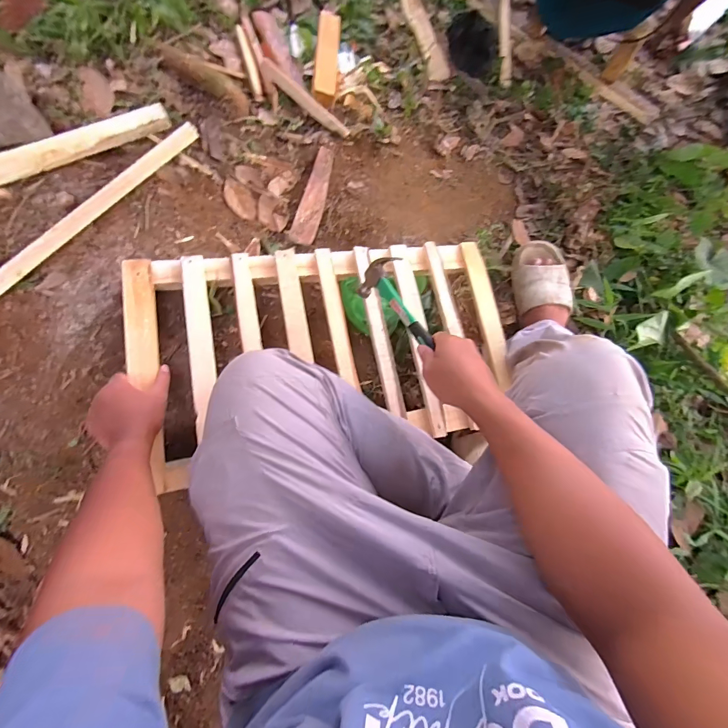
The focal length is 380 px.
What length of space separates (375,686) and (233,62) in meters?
1.28

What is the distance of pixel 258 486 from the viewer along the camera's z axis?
0.43 meters

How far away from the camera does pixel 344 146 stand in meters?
1.00

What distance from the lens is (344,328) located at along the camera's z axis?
0.71m

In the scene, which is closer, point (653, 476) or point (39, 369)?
point (653, 476)

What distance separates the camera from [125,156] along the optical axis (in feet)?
2.45

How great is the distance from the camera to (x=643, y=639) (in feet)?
0.93

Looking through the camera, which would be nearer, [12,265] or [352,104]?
[12,265]

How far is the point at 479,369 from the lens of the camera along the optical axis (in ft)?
1.47

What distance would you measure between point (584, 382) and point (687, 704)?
27.2cm

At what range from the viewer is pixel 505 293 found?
93.9 cm

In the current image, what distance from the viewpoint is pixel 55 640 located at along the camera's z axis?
0.878 feet

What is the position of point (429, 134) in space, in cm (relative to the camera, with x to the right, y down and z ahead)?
(20.2, -70.6, 115.4)

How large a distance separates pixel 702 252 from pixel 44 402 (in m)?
1.48

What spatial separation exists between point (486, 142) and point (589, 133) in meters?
0.35

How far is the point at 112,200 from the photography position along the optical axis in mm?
676

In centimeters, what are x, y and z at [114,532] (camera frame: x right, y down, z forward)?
(-25.6, 17.3, 38.6)

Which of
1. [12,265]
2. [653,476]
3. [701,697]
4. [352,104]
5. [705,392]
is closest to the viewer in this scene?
[701,697]

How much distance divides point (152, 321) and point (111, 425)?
185mm

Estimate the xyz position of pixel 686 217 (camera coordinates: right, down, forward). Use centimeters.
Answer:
(93.1, -42.4, 108.5)

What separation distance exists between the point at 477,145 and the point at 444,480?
1.10 meters

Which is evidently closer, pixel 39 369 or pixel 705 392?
pixel 39 369

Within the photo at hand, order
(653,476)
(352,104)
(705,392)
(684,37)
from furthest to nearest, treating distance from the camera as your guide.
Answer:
1. (684,37)
2. (352,104)
3. (705,392)
4. (653,476)
